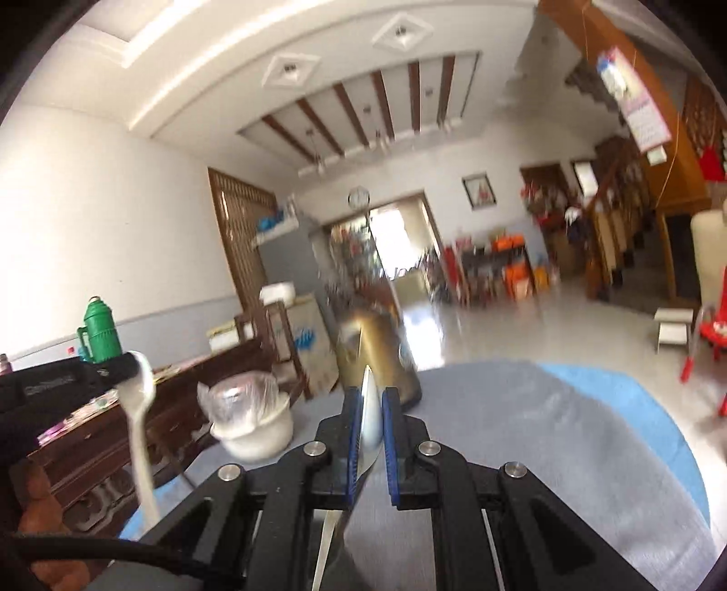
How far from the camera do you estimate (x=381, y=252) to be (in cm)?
480.1

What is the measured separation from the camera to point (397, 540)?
0.738 ft

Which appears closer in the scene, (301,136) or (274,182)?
(301,136)

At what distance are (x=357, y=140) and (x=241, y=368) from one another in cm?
365.6

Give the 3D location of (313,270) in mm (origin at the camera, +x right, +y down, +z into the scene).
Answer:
(-582, -538, 2907)

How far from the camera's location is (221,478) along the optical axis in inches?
2.52

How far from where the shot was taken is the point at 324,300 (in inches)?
115.04

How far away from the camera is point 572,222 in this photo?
2112 mm

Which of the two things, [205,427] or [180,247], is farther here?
[180,247]

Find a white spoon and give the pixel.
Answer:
[370,409]

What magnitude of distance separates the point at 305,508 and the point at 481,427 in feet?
1.270

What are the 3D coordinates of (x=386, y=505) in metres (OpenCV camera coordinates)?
(0.022, 0.223, 0.285)

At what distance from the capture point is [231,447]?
457 millimetres

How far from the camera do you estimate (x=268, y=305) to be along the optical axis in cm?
166.9

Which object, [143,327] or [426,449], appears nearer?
[426,449]

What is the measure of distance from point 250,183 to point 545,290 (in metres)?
4.361

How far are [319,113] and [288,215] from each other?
123.8 centimetres

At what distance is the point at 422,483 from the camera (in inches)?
2.73
